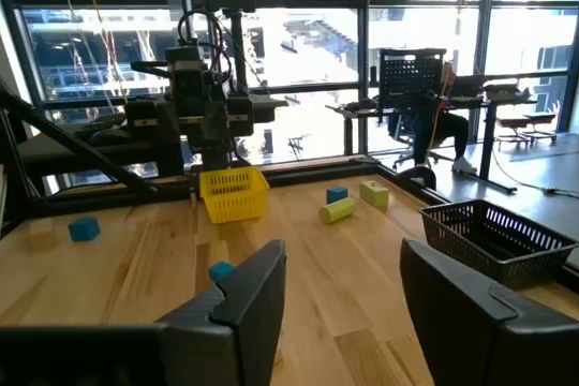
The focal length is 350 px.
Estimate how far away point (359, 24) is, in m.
3.46
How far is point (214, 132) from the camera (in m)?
0.54
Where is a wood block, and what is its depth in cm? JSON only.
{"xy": [373, 192], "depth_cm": 64.8}
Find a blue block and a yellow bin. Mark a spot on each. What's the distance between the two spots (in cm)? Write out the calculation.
Blue block: pixel (85, 229), depth ~ 54.8 cm
Yellow bin: pixel (241, 196), depth ~ 58.9 cm
Offset in the image plane ~ 24.6 cm
Depth offset = 58.9 - 54.8 = 4.1 cm
Straight-line distance = sqrt(offset in the image plane**2 + depth offset**2) = sqrt(24.6**2 + 4.1**2) = 24.9 cm
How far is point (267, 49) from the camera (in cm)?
333.6
